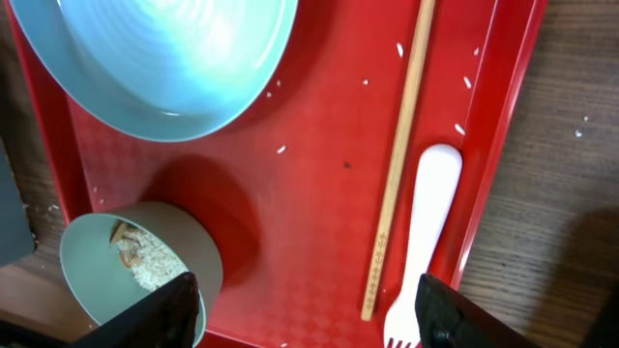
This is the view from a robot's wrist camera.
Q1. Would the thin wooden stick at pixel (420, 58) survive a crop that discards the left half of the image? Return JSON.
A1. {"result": "yes"}

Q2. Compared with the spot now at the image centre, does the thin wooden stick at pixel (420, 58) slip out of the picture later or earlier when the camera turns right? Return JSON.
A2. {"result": "later"}

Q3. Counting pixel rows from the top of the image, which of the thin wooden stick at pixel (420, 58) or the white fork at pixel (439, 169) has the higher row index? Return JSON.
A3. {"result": "the white fork"}

